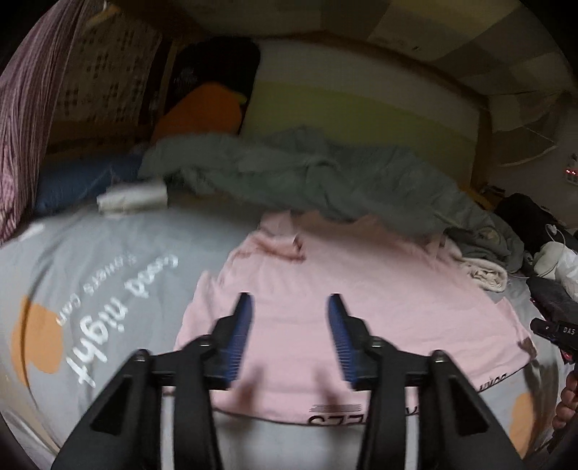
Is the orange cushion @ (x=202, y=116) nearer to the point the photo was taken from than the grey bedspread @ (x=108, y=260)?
no
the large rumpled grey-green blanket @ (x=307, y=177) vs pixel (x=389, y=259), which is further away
large rumpled grey-green blanket @ (x=307, y=177)
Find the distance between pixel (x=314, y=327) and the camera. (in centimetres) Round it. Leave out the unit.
21
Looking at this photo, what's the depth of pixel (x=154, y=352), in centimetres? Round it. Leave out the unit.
15
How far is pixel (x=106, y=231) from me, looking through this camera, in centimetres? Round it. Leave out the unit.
30
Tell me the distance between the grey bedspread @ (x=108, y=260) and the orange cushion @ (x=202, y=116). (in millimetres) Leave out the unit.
917
